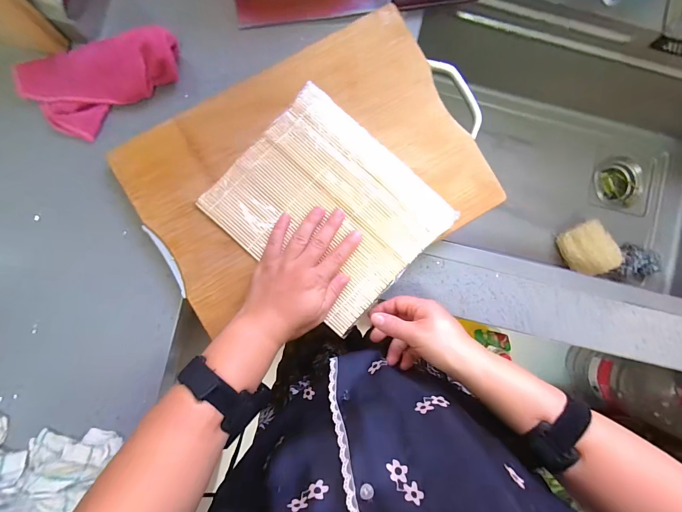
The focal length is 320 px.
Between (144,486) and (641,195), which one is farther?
(641,195)

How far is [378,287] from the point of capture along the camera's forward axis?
38.8 centimetres

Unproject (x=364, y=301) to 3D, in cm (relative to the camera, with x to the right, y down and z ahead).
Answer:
(2.9, 5.4, 38.7)

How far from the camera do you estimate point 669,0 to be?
17.86 inches

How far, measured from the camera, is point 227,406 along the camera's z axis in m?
0.284

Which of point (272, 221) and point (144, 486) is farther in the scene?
point (272, 221)

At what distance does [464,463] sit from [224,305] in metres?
0.280

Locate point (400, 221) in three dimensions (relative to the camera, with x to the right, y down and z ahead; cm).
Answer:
(7.1, -4.1, 38.6)

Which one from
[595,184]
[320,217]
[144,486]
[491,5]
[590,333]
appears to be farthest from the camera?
[595,184]

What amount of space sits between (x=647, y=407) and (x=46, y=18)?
1.656 meters

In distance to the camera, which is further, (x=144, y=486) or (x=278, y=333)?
(x=278, y=333)

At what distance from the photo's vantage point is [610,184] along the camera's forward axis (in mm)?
705

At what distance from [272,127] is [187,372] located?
0.912 ft

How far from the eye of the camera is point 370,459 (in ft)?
0.853

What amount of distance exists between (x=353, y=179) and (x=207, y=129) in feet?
0.596

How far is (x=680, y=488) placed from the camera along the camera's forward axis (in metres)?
0.240

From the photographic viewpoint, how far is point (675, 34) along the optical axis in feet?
1.476

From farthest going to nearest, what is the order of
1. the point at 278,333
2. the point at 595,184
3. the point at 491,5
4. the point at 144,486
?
the point at 595,184 > the point at 491,5 > the point at 278,333 > the point at 144,486

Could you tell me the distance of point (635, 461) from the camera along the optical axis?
0.833 feet

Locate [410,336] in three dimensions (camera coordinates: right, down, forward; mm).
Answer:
(71, 83, 331)

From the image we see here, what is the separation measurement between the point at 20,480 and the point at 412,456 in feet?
1.466

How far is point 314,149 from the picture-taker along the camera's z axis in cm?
38.4

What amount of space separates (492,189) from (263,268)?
0.294 meters
